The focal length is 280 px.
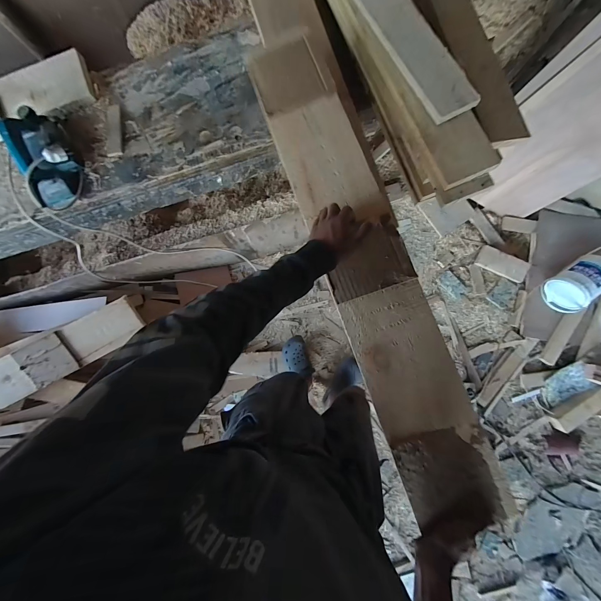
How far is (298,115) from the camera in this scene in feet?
2.086

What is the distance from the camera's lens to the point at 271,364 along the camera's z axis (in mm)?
1438

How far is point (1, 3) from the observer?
94.6 centimetres

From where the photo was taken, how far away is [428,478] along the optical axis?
19.14 inches

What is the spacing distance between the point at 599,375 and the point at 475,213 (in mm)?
943

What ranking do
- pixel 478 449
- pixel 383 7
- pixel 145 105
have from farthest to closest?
pixel 145 105
pixel 383 7
pixel 478 449

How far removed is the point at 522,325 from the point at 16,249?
7.232 ft

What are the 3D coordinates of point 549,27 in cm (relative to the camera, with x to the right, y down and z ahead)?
(96.2, -105.4, 106.5)

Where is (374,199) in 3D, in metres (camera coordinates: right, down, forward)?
(0.152, -0.207, 0.569)

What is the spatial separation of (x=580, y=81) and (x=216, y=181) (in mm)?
1321

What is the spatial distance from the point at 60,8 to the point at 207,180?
95.7 cm

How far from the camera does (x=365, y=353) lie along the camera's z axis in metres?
0.537

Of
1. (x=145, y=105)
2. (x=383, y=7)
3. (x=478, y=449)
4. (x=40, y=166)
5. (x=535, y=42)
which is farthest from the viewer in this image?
(x=535, y=42)

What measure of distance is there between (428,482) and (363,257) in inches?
16.68

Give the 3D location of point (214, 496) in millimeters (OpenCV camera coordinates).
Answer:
(-65, 148, 209)

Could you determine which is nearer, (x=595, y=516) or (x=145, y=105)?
(x=145, y=105)

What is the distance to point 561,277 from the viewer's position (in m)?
1.329

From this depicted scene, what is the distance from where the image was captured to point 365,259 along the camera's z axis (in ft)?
1.802

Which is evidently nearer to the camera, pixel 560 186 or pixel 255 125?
pixel 255 125

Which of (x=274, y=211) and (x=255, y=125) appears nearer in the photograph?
(x=255, y=125)

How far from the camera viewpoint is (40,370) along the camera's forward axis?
3.671ft

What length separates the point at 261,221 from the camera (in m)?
1.138

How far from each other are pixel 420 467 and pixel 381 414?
10.5 centimetres
